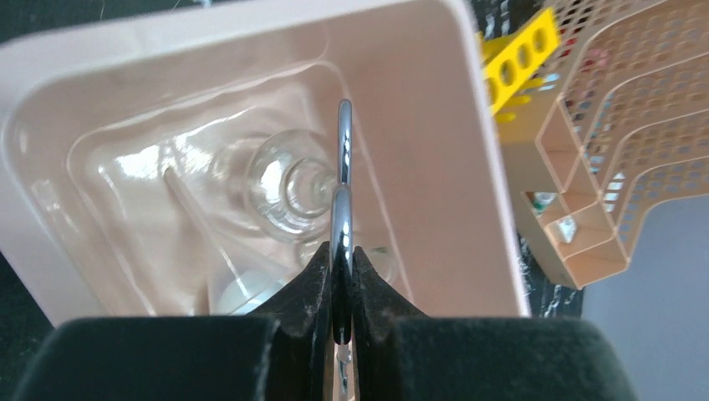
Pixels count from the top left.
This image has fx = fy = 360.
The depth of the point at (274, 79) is 10.2 in.
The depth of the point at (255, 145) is 10.7 in.
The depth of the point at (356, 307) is 3.3 in.
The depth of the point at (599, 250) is 20.9 in.
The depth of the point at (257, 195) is 10.8 in.
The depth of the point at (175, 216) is 9.5 in.
